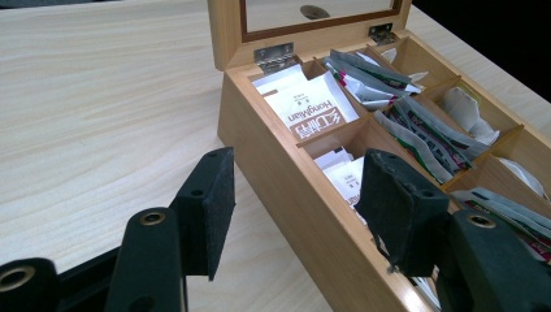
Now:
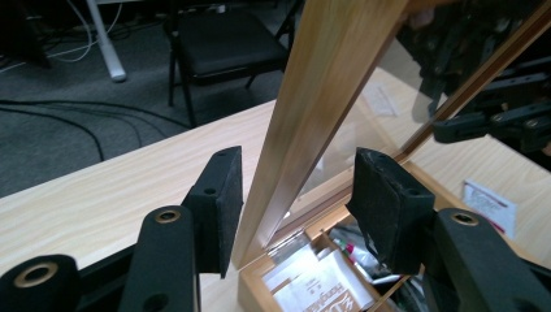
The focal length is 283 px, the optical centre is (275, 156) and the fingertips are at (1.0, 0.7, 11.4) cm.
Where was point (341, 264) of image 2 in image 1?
[331, 85]
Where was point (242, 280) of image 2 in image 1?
[227, 80]
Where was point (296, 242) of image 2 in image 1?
[287, 62]
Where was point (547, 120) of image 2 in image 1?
out of view
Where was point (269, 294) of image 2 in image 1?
[258, 95]
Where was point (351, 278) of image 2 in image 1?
[340, 98]
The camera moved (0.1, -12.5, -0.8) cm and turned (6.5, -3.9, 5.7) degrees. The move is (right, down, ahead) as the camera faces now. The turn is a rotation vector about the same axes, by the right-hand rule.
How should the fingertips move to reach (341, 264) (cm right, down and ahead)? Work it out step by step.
Match in image 1: (331, 85)
Lens distortion: small
With the camera's turn undone = (331, 85) rotated by (-6.5, 3.9, -5.7) degrees = (344, 111)
Parallax in y = 111 - 264 = -153 px
Pixels from centre = 111 - 156 = -45 px
Depth = (focal length * move down - pixels from centre * move ahead) / parallax = (283 * (-12.5) - (-45) * (-0.8)) / (-153) = (-3537.5 - 36) / (-153) = -3573.5 / (-153) = 23.4 cm
Right of the camera = (x - centre x) * depth / focal length = (341 - 275) * 23.4 / 283 = 5.5 cm
Down from the camera = (y - centre y) * depth / focal length = (264 - 156) * 23.4 / 283 = 8.9 cm
From the fingertips = (right, down, depth) - fingertips = (5.5, 8.9, 23.4) - (1.0, 0.7, 11.4) = (4.5, 8.2, 12.0) cm
Between the fingers? no
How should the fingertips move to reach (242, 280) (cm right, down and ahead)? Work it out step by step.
Match in image 1: (227, 80)
Lens distortion: small
With the camera's turn undone = (227, 80) rotated by (-6.5, 3.9, -5.7) degrees = (242, 118)
Parallax in y = 118 - 280 = -162 px
Pixels from centre = 118 - 156 = -38 px
Depth = (focal length * move down - pixels from centre * move ahead) / parallax = (283 * (-12.5) - (-38) * (-0.8)) / (-162) = (-3537.5 - 30.4) / (-162) = -3567.9 / (-162) = 22.0 cm
Right of the camera = (x - centre x) * depth / focal length = (242 - 275) * 22.0 / 283 = -2.6 cm
Down from the camera = (y - centre y) * depth / focal length = (280 - 156) * 22.0 / 283 = 9.6 cm
From the fingertips = (right, down, depth) - fingertips = (-2.6, 9.6, 22.0) - (1.0, 0.7, 11.4) = (-3.6, 8.9, 10.6) cm
Between the fingers? no
